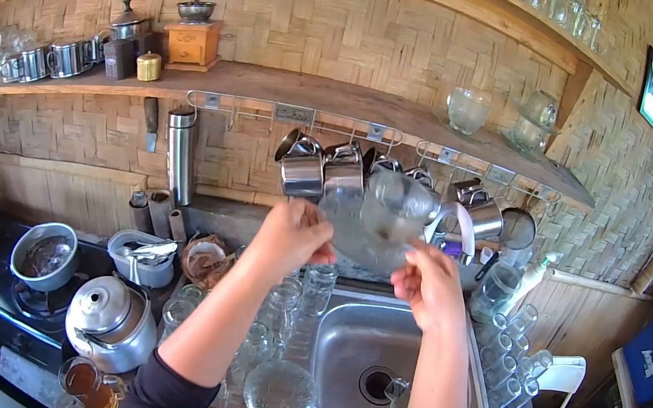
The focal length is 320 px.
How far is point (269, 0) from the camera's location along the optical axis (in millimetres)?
566

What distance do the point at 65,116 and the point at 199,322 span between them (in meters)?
0.808

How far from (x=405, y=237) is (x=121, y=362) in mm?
516

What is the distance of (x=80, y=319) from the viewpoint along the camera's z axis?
40.7 centimetres

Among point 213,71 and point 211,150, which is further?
point 211,150

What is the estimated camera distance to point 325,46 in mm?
621

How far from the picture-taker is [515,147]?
0.616 m

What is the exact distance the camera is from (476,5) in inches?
21.22

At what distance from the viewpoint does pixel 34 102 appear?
24.11 inches

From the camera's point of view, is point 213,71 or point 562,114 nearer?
point 213,71

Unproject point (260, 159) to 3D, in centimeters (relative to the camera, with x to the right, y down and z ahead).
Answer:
(-15.5, -10.7, 74.5)

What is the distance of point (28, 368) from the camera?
0.433 meters

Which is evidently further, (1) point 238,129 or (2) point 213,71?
(1) point 238,129

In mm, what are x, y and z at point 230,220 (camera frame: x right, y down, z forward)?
(-222, 37, 716)

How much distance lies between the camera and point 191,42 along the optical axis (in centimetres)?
51.1

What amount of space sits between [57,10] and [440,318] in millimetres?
1058

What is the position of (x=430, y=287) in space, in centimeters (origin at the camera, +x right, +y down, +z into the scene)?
(11.6, 8.8, 32.9)

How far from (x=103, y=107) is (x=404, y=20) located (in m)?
0.752

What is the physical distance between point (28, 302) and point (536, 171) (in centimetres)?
121.4

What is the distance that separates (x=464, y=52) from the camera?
61.6cm

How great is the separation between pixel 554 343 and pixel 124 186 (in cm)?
164.9
